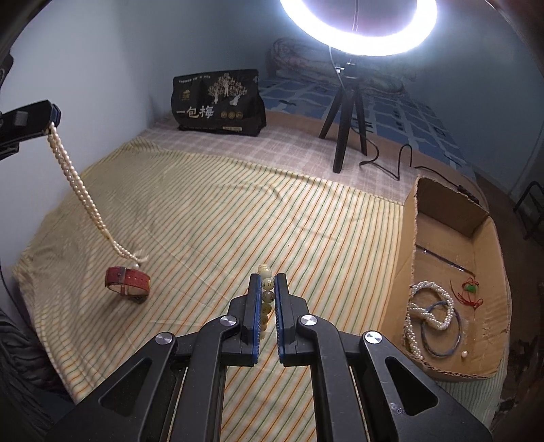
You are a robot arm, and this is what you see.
Operator: how far away is the point at (383, 361) from the camera in this shot
Use a full sentence.
Robot: The distance from the camera to the point at (383, 361) is 52 millimeters.
Operator: How distant is the point at (417, 268) from the point at (318, 239)? Use a full sentence.
Robot: Between the point at (318, 239) and the point at (417, 268), the distance is 140 millimeters.
Operator: Given the point at (311, 105) and the point at (318, 239), return the one farther from the camera. Use a full sentence.
Robot: Comparing how far the point at (311, 105) and the point at (318, 239) are from the camera, the farther is the point at (311, 105).
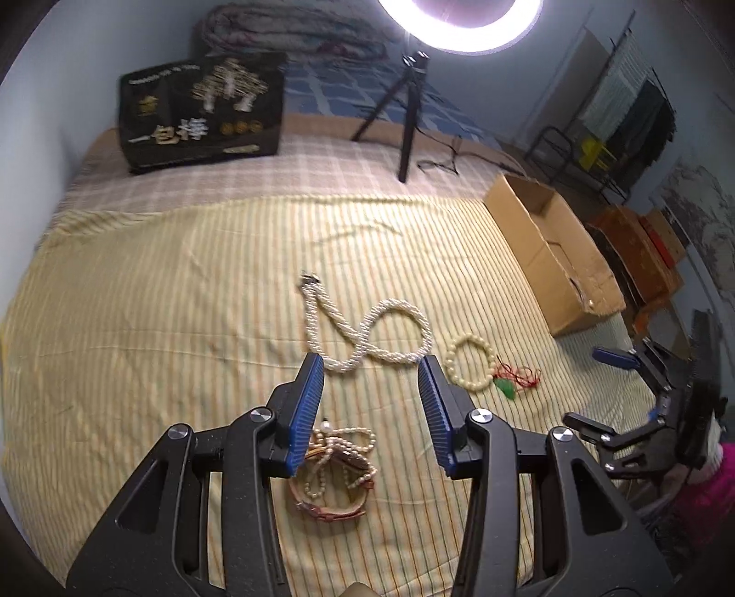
Operator: how far away is the point at (410, 412) from the camera in this shot
Use a full sentence.
Robot: The distance from the camera to the point at (410, 412) is 212 millimeters.
Operator: How distant is the point at (249, 323) from the point at (546, 280)? Use a full sentence.
Robot: Between the point at (546, 280) and the point at (249, 323), the distance is 341 millimeters.
Operator: Given the point at (546, 280) and the point at (213, 243), return the one farther from the camera. Use a full sentence.
Robot: Comparing how far the point at (546, 280) and the point at (213, 243) are from the camera, the farther is the point at (546, 280).
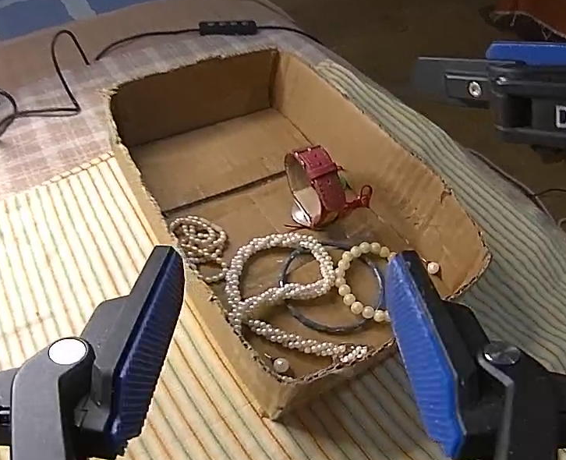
Operator: how far away is the point at (138, 61) from the camera in this shot
Use a full sentence.
Robot: The distance from the camera to the point at (138, 61) is 469 millimeters.
Operator: How distant is the point at (355, 379) from the point at (408, 202)? Use a full sentence.
Robot: Between the point at (408, 202) and the point at (355, 379), the distance is 135 millimeters.
Operator: Given the point at (300, 337) and the point at (21, 385), return the one farther from the camera. Use a full sentence.
Robot: Comparing how far the point at (300, 337) and the point at (21, 385) are from the camera, the farther is the point at (300, 337).
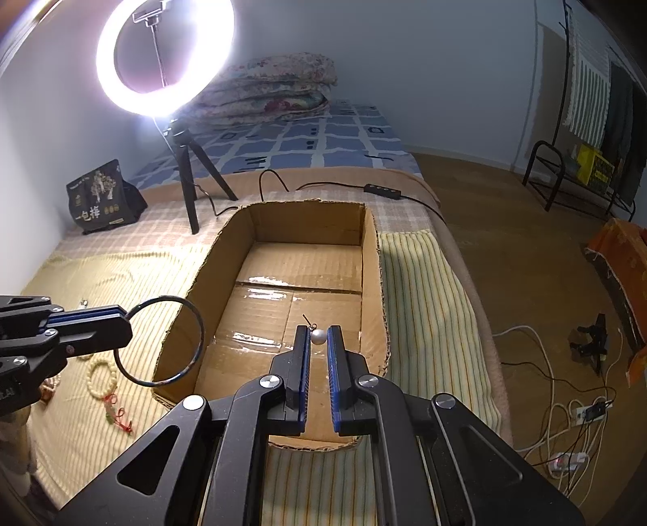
Operator: how far away is the point at (490, 153) from the camera in this shot
Use a full sentence.
Robot: The distance from the camera to the point at (490, 153) is 1334 millimeters.
Operator: How distant is the point at (507, 196) from the point at (490, 153)? Use a full sentence.
Robot: Between the point at (490, 153) and the point at (507, 196), the distance is 483 millimeters.
Operator: Given the point at (507, 196) and the point at (180, 227), return the one farther from the camera. Use a full sentence.
Robot: Comparing how far the point at (507, 196) and the point at (180, 227) are from the camera, the farther is the point at (507, 196).
